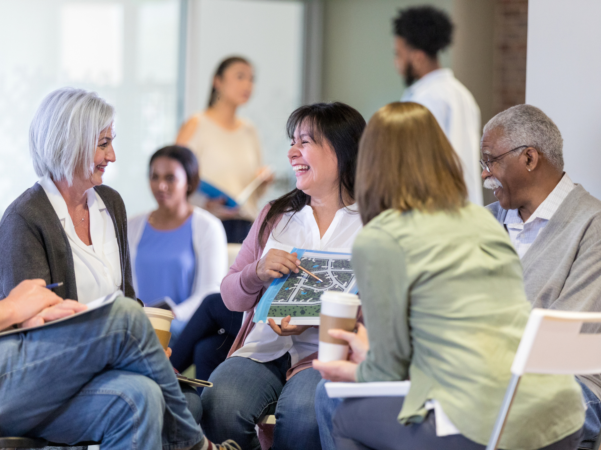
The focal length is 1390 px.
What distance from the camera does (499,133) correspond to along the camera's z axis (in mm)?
4587

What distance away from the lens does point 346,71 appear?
1374 cm

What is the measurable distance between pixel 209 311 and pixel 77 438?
1.70 metres

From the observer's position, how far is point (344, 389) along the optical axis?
119 inches

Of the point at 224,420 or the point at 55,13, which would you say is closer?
the point at 224,420

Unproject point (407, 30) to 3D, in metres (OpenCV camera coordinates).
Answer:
(0.73, -1.33, 9.47)

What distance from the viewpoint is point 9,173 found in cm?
1194

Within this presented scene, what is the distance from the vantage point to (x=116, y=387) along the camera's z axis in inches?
133

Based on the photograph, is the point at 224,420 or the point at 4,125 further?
the point at 4,125

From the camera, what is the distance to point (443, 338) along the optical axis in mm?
2889

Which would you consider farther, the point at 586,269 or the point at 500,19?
the point at 500,19

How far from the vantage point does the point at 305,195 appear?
4836mm

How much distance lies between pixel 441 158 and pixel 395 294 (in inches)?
14.2

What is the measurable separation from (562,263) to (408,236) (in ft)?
4.46

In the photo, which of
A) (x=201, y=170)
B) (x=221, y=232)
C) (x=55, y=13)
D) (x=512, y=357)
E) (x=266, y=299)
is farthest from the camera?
(x=55, y=13)

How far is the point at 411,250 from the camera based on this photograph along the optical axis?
2909 millimetres

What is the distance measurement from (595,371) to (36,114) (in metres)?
1.97

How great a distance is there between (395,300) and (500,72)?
9099 millimetres

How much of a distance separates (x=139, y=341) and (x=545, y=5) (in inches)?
110

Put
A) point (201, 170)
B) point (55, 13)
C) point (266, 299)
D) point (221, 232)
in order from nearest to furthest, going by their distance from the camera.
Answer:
point (266, 299) → point (221, 232) → point (201, 170) → point (55, 13)

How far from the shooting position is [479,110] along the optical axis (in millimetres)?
11580

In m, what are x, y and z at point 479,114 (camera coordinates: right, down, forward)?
(1.49, -0.93, 11.54)

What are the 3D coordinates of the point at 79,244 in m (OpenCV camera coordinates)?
(-0.65, 0.06, 4.12)
